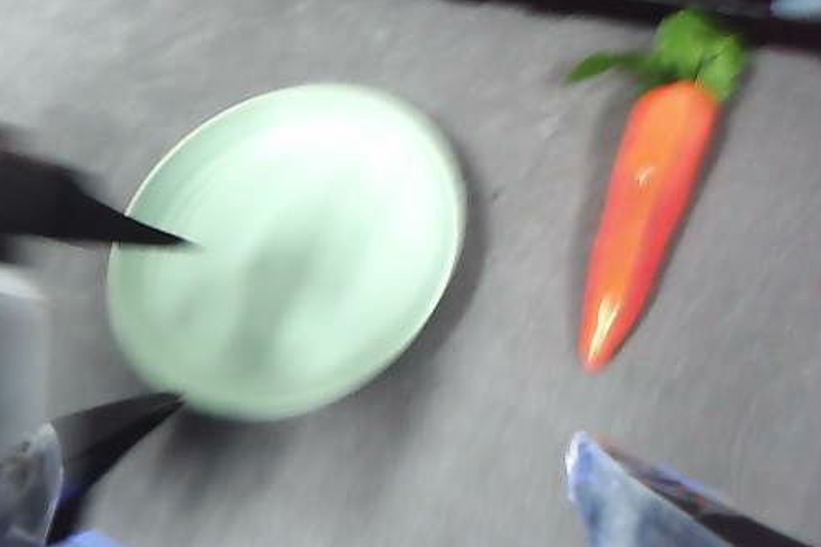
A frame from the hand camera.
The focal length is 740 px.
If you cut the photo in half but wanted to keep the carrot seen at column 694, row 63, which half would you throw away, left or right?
left
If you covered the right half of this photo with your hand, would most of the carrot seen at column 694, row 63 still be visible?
no
